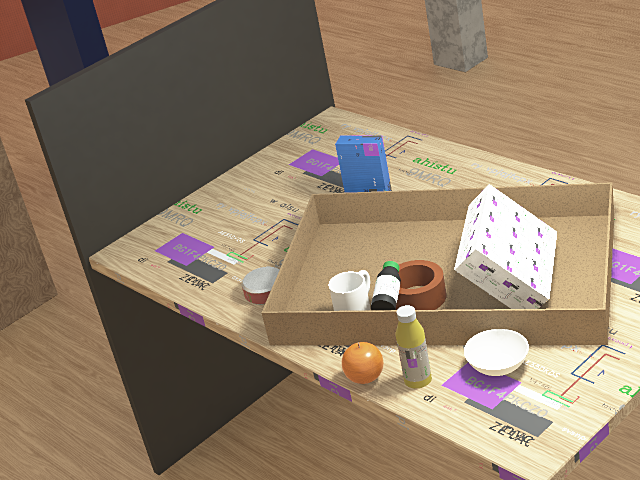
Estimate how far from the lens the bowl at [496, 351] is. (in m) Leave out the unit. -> 2.08
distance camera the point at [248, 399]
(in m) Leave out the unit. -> 3.07
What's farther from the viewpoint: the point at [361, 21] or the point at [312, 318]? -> point at [361, 21]
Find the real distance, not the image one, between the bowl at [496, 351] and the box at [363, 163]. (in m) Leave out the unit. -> 0.56
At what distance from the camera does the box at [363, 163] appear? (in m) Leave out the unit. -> 2.46
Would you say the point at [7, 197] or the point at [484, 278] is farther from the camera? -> point at [7, 197]
